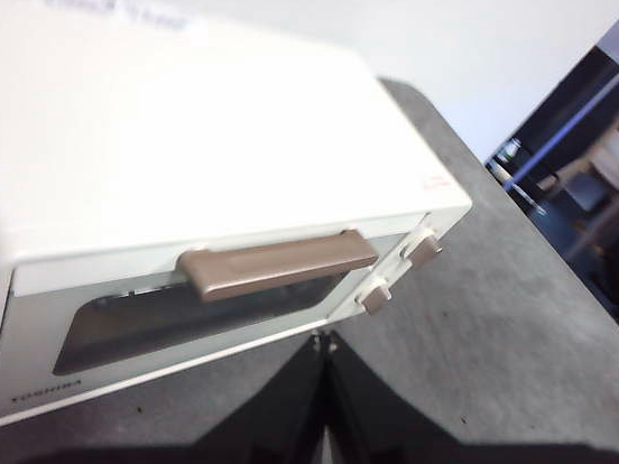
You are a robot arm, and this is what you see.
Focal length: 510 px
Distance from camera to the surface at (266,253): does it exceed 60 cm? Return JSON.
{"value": false}

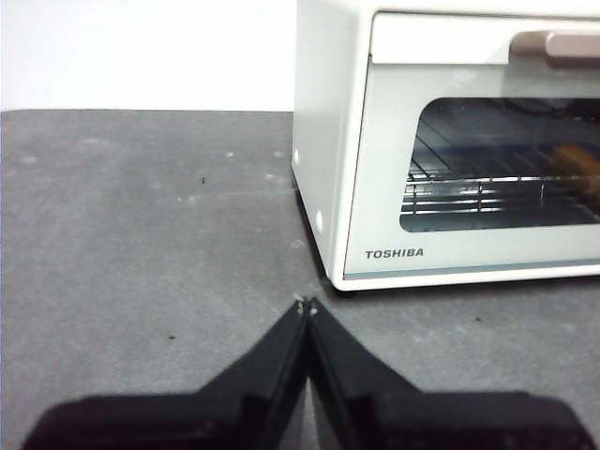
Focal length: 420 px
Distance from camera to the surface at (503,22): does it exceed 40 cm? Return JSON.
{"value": false}

